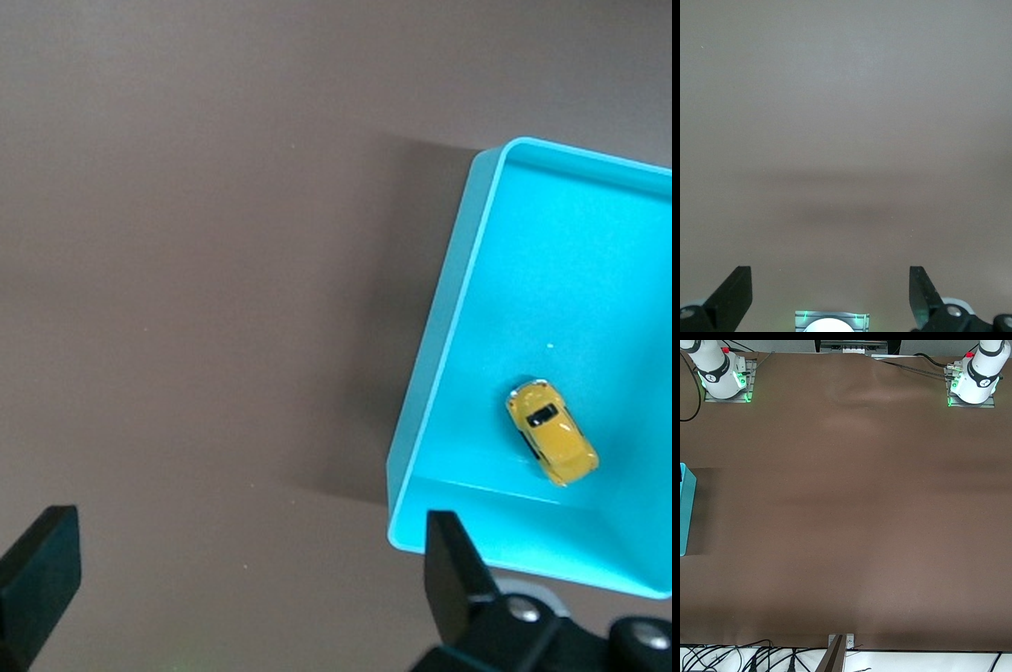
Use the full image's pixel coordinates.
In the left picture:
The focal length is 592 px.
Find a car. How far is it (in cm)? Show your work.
Pixel: (552, 430)
Edges: (529, 446), (572, 419)
Size in pixels = sqrt((572 - 529)^2 + (446 - 419)^2) = 51 px
True size ≈ 4.3 cm
Distance = focal length * true size / size in pixels = 592 * 4.3 / 51 = 49.9 cm
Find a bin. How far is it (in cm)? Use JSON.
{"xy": [443, 353], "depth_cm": 42.0}
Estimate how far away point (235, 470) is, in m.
0.56
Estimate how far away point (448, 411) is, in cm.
54.0
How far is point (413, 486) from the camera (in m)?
0.54
